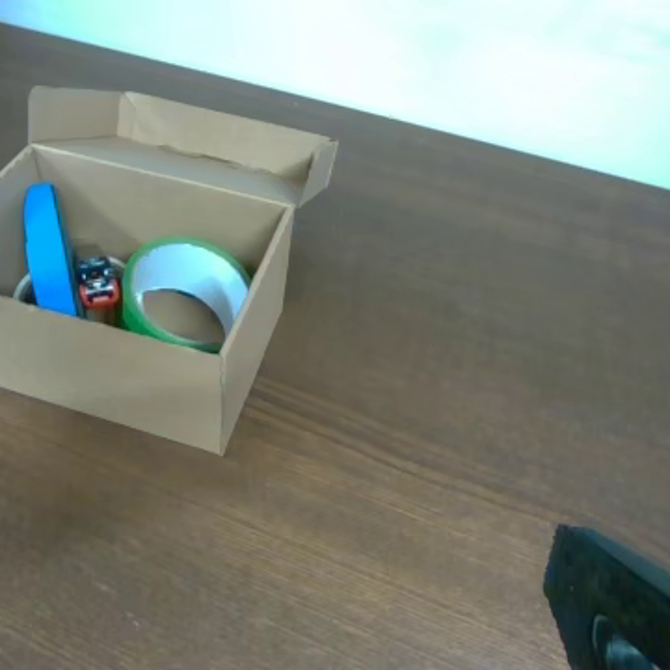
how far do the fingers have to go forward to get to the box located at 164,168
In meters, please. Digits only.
0.371
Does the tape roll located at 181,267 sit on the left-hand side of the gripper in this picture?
yes
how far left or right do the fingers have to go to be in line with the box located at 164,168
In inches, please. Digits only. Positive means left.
2.9
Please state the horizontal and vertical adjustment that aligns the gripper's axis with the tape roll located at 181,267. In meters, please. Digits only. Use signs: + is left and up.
[0.060, -0.061]
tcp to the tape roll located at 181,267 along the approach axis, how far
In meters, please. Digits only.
0.329
